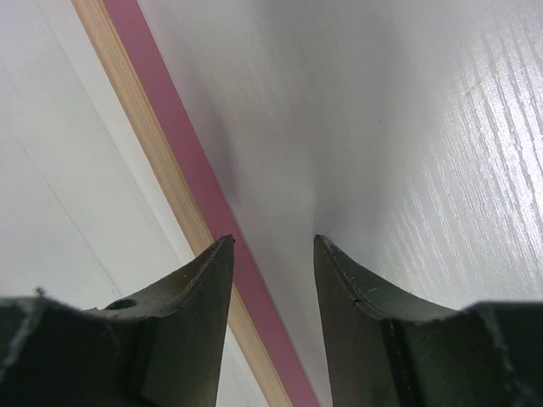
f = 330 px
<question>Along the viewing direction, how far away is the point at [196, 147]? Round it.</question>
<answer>About 17 cm.</answer>
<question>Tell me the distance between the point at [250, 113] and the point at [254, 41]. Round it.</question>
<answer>About 3 cm.</answer>
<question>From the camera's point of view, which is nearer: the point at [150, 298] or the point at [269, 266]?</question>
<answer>The point at [150, 298].</answer>
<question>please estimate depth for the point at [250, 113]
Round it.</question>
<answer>About 15 cm.</answer>
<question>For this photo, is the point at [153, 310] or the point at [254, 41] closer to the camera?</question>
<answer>The point at [153, 310].</answer>
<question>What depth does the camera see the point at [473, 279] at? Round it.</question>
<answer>About 14 cm.</answer>
